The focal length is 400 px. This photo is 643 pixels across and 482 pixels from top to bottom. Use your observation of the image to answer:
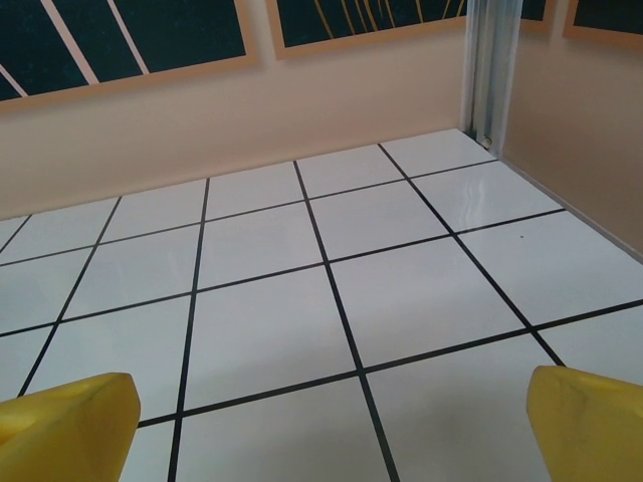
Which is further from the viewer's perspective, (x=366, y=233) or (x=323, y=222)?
(x=323, y=222)

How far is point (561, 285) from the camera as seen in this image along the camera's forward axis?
0.248 meters

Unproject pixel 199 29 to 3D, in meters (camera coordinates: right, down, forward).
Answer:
(-0.127, -0.225, 0.410)

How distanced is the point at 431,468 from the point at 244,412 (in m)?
0.095

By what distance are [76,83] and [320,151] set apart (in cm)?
27.5

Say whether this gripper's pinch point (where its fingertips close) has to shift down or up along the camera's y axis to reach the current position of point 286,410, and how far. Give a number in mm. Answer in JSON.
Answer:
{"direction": "down", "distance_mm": 51}

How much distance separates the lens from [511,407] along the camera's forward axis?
19.0 cm

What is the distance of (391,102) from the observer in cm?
47.9

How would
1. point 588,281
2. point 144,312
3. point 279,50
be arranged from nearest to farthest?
point 588,281, point 144,312, point 279,50

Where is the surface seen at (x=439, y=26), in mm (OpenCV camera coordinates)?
(134, -248, 446)

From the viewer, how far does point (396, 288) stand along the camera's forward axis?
266 mm

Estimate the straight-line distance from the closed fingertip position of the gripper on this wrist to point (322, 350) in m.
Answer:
0.142

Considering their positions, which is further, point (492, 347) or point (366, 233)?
point (366, 233)

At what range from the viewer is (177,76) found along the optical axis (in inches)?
16.84

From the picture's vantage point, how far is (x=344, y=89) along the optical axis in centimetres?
46.3

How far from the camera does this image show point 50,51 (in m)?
0.397

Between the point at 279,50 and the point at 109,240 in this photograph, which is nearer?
the point at 109,240

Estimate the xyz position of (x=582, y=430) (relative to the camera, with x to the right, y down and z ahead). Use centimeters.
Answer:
(4.9, 3.5, 7.4)

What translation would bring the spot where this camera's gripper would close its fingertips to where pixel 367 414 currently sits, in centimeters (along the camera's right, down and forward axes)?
(2.1, 5.0, 10.4)

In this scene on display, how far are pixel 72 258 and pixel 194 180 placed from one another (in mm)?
174

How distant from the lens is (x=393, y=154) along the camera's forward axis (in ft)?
1.435

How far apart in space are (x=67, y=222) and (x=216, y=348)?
0.899 feet

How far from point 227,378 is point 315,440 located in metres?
0.065

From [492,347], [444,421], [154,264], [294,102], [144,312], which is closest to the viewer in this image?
[444,421]

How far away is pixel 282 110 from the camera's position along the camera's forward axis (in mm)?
464

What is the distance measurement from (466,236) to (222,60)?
31.7 centimetres

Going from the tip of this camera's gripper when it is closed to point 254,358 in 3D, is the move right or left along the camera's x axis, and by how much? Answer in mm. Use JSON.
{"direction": "left", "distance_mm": 41}
